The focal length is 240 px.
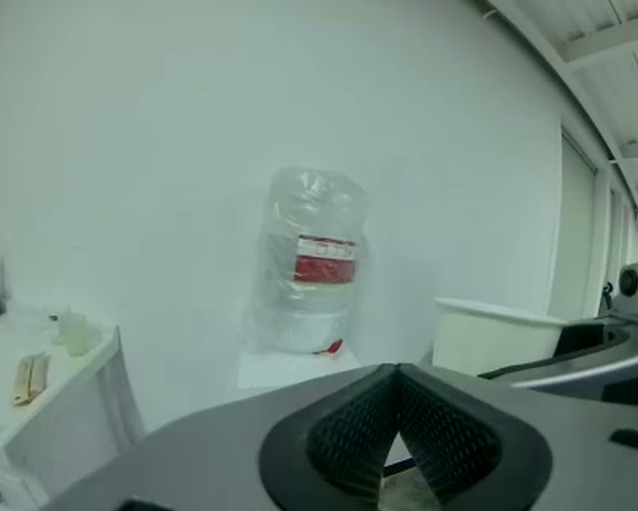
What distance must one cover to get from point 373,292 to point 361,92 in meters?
0.718

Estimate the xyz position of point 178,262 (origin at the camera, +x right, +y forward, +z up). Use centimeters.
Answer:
(-40.1, 68.2, -2.0)

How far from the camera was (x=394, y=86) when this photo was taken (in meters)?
0.776

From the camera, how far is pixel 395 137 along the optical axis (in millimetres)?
795

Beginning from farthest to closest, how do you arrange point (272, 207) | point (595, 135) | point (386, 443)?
point (595, 135), point (272, 207), point (386, 443)

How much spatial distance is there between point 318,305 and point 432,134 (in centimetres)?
81.0

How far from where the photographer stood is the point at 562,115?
3.711 ft

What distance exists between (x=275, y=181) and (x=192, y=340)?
0.522m

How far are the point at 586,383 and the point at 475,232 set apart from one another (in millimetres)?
1076

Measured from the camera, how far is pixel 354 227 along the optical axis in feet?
1.915

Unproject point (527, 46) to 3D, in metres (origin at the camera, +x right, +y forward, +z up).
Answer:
(1.345, 0.937, 1.559)

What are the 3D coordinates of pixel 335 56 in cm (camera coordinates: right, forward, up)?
(1.4, 71.7, 70.2)

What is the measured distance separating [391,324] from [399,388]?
81.2 centimetres

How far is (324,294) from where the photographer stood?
1.762 ft

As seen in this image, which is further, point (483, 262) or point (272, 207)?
point (483, 262)

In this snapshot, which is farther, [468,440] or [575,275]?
[575,275]

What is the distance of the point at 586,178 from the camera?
60.49 inches

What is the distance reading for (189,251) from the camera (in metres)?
0.686

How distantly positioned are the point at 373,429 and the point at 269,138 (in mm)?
771

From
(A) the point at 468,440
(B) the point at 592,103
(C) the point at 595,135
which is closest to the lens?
(A) the point at 468,440

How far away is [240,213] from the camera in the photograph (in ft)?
2.322

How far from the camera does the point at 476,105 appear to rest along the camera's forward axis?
2.881 feet

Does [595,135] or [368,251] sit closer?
[368,251]
